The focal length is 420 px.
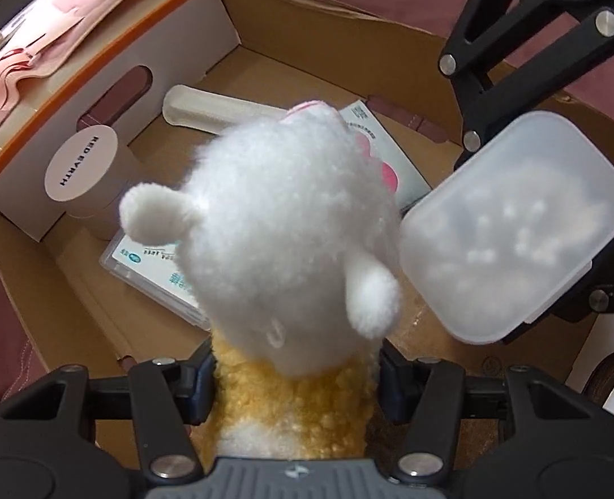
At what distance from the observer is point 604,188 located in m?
0.091

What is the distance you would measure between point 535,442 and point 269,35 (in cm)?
28.8

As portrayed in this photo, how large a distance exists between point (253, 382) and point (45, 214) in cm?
23.3

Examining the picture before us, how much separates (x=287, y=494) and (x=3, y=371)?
10.25 inches

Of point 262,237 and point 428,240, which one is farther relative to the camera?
point 428,240

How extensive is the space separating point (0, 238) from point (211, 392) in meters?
0.182

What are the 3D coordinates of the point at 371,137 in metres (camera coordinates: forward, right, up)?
(0.212, 0.033, 0.058)

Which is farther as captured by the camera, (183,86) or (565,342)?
(183,86)

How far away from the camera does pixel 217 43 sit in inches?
11.49

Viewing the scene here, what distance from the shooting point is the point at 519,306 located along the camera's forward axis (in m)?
0.095

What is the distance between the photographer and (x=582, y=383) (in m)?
0.145

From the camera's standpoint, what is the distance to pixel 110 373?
0.612ft

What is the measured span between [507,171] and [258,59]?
0.809 feet

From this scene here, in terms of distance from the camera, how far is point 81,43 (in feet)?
1.267

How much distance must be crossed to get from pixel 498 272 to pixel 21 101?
485mm

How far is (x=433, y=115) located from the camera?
0.228 m

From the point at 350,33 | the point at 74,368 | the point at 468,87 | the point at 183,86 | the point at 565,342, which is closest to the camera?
the point at 74,368

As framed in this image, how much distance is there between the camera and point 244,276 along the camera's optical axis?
0.252 ft

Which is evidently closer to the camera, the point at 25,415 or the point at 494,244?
the point at 25,415

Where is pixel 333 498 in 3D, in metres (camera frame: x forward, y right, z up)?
(0.052, 0.004, -0.035)

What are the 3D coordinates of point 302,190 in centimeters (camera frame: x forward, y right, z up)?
(7.3, -0.1, 1.0)

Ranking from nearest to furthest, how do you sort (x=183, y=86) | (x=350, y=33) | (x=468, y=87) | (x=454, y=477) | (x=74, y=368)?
(x=454, y=477) < (x=74, y=368) < (x=468, y=87) < (x=350, y=33) < (x=183, y=86)

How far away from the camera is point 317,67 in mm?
268
